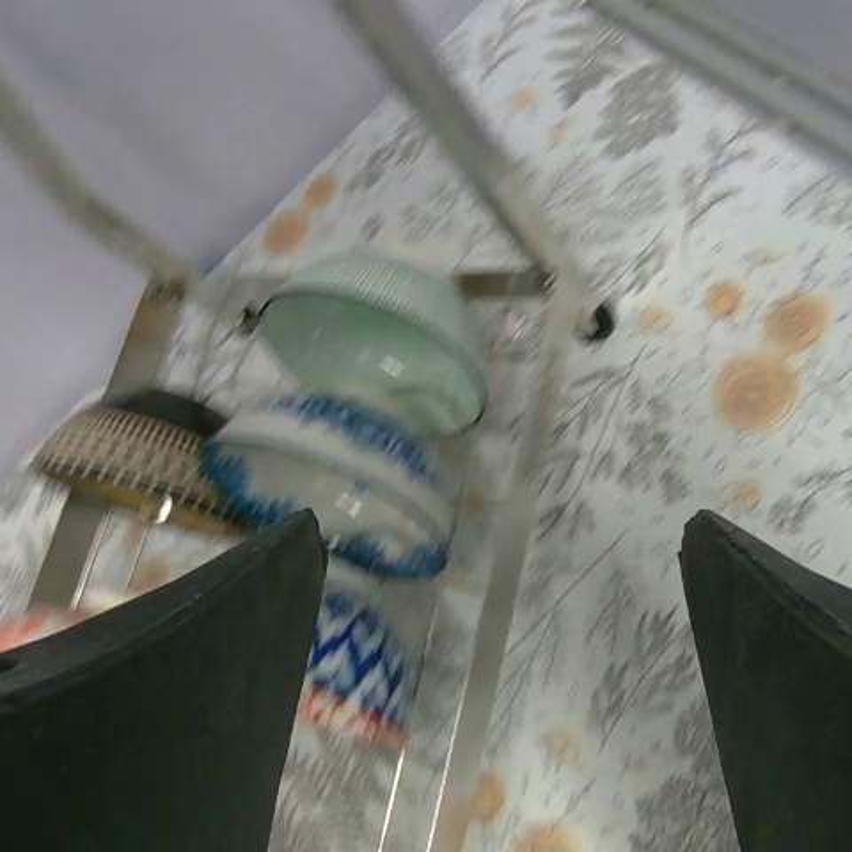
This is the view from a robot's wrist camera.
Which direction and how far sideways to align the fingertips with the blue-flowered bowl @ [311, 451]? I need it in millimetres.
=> 74mm left, approximately.
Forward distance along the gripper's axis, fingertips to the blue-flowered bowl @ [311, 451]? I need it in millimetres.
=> Close to 104mm.
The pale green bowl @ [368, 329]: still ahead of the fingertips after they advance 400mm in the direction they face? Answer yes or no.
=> No
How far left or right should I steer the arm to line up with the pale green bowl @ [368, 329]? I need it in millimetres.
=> Maybe 59mm left.
